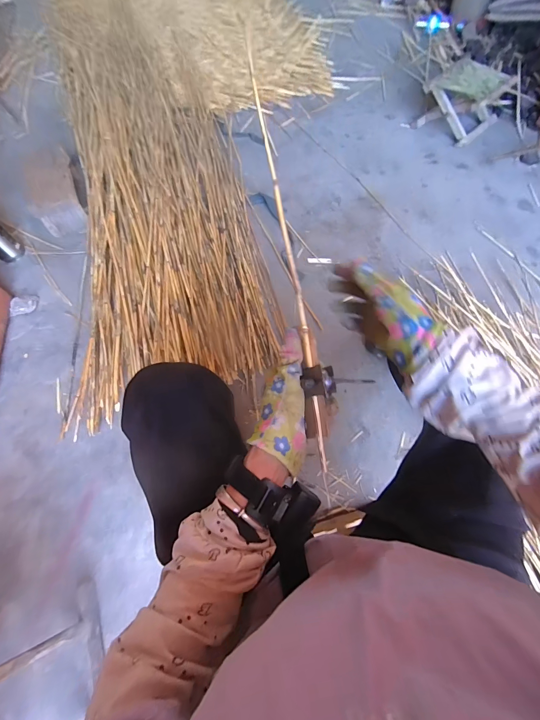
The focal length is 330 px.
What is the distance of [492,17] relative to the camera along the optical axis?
1.473 meters

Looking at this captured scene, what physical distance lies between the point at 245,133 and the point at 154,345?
1053 millimetres

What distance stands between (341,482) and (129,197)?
1090mm

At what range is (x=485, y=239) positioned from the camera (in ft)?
3.486

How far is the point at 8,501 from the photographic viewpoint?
80.9 cm

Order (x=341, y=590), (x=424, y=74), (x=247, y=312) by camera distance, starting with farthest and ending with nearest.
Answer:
(x=424, y=74) > (x=247, y=312) > (x=341, y=590)

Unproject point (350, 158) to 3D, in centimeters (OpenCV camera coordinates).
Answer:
(32.0, -80.2, 131.0)

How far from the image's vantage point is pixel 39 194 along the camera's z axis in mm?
1073

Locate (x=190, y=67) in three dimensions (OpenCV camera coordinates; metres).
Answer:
(-0.362, -1.334, 1.500)

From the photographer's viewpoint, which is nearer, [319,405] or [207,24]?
[319,405]

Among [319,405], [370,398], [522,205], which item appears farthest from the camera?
[522,205]

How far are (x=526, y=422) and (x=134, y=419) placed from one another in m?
0.403

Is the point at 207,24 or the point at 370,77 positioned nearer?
the point at 370,77

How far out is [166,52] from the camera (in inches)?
59.60

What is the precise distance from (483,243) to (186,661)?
1259 millimetres

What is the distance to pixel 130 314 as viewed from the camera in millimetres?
891

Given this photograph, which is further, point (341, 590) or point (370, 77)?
point (370, 77)

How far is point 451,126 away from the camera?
1270 millimetres

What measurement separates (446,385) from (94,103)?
1.646m

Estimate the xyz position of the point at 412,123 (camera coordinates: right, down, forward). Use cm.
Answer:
(58.4, -96.9, 135.0)

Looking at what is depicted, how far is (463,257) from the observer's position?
3.380 feet

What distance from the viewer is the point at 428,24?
1637 mm

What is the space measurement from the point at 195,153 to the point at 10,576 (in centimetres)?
139.2
